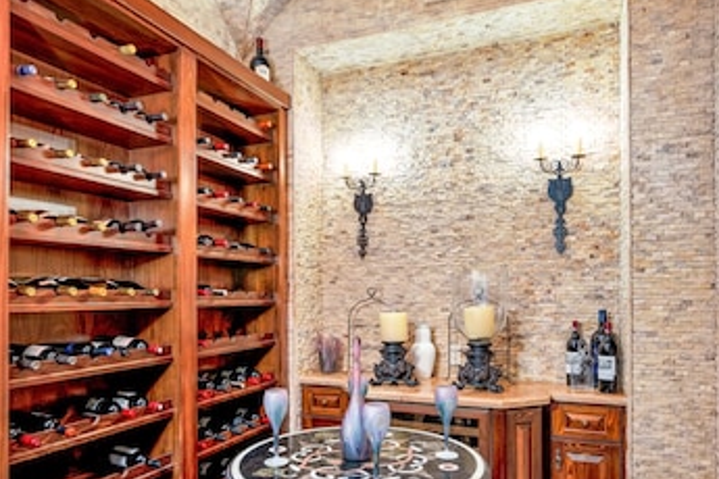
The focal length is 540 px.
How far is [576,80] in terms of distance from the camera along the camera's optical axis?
377 cm

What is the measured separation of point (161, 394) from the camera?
9.13 ft

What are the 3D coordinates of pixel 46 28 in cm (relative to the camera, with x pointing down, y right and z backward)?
(-85, -128, -231)

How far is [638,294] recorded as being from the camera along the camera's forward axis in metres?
2.99

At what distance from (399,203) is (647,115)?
5.67 feet

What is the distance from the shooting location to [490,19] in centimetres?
370

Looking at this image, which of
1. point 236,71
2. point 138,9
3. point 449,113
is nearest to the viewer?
point 138,9

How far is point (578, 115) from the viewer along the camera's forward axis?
374cm

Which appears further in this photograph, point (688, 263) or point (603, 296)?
point (603, 296)

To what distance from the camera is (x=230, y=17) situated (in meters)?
4.07

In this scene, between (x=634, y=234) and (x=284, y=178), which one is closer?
(x=634, y=234)

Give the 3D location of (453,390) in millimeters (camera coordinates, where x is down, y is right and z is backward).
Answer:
(653, 402, -2242)

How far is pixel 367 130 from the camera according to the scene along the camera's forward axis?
170 inches

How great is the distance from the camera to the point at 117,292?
254 centimetres

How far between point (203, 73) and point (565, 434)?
3.03 meters

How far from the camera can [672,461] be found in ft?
9.12

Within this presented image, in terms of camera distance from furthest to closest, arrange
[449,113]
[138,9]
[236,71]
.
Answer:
[449,113] → [236,71] → [138,9]

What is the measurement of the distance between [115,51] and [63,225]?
904 mm

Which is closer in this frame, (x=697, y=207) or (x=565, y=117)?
(x=697, y=207)

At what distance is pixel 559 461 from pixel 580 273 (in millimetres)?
1237

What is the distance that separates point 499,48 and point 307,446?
3083mm

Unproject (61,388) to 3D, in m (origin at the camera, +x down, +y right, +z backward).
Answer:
(0.73, -1.44, -2.57)

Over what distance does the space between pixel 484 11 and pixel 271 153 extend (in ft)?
5.60
